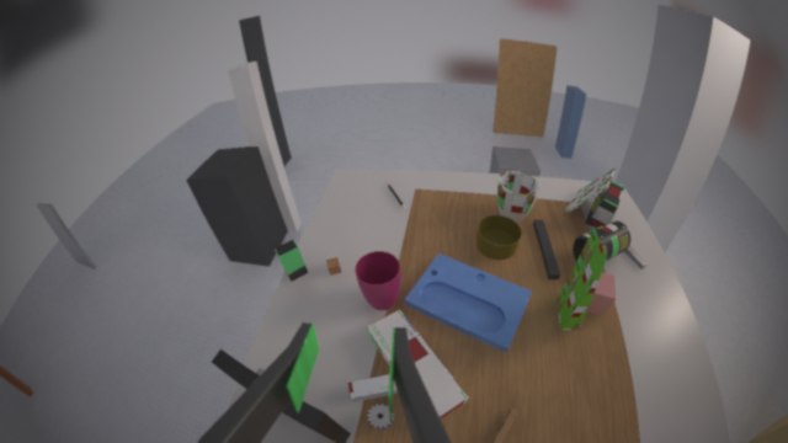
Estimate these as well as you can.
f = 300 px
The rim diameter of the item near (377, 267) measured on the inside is 6.3 centimetres.
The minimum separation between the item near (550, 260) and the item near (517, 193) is 1.8 centimetres.
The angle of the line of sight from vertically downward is 49°.
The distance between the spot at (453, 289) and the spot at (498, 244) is 14.2 centimetres.
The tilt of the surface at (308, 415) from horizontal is 0°.
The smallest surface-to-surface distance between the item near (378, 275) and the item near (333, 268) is 6.5 centimetres.
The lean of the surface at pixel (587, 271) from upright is 0°.
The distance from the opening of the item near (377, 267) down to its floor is 7.8 centimetres.
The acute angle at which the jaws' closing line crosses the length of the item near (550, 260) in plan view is 84°.
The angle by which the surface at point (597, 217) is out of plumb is 0°.
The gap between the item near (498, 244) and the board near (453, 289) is 4.6 centimetres.
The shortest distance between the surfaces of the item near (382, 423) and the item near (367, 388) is 1.6 centimetres.
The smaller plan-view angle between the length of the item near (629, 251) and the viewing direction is 15°.
